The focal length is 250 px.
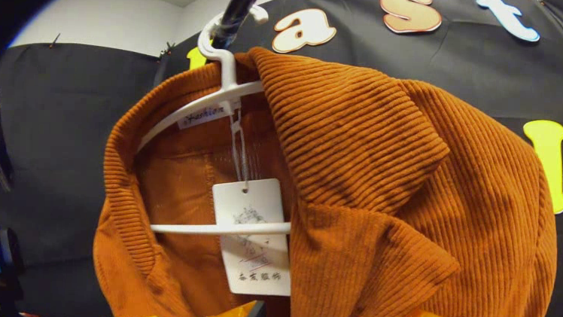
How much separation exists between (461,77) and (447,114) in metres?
0.62

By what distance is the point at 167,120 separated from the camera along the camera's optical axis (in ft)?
0.56

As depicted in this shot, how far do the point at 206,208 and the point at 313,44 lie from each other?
763 millimetres

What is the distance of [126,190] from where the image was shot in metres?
0.16

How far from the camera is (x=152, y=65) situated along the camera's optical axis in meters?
1.13

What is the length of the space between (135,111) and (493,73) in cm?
79.7

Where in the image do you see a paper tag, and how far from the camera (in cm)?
(254, 242), 15.3 cm

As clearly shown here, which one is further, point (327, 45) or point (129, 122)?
point (327, 45)

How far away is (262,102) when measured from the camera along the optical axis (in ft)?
0.52

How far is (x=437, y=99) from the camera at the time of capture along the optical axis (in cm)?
10.0

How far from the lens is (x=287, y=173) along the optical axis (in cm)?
15.2

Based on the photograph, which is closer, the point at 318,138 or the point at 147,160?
the point at 318,138

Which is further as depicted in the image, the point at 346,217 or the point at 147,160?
the point at 147,160

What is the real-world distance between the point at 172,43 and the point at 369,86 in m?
1.43

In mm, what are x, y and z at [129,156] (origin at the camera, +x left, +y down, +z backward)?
(122, -7, -163)

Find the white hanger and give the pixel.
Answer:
[211, 105]

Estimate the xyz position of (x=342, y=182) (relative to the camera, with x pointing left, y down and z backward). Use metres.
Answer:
(-0.026, 0.012, -0.101)

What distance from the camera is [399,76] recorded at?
23.17 inches

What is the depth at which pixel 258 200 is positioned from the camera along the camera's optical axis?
0.16 m
